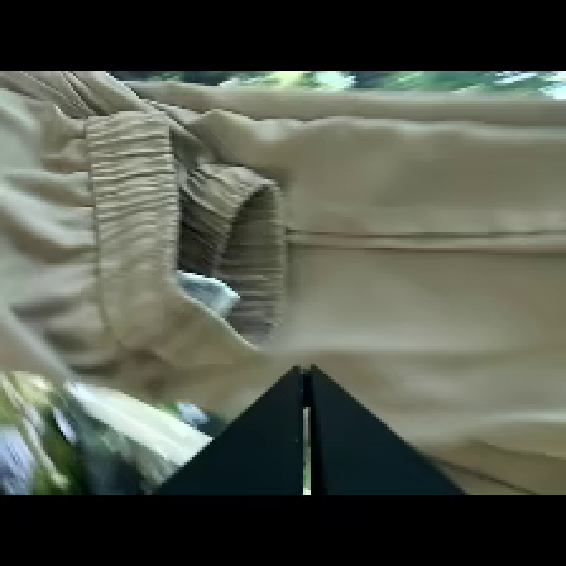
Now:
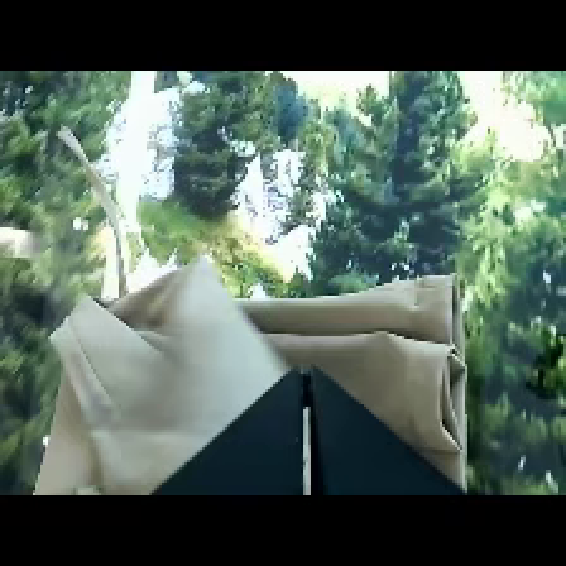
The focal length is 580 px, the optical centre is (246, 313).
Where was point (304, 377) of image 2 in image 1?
on the gripper
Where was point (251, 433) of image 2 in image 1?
on the gripper
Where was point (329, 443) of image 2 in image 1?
on the gripper
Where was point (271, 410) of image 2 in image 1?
on the gripper
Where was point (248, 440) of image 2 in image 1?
on the gripper
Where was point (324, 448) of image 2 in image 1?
on the gripper
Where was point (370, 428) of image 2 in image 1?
on the gripper
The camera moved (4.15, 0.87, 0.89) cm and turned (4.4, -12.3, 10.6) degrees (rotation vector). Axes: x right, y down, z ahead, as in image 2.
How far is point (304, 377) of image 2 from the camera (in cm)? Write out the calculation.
Same point in image 1: it moves with the camera, so can't triangulate
Estimated depth ≈ 15.6 cm
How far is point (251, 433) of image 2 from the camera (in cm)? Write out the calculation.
Same point in image 1: it moves with the camera, so can't triangulate
Estimated depth ≈ 12.1 cm
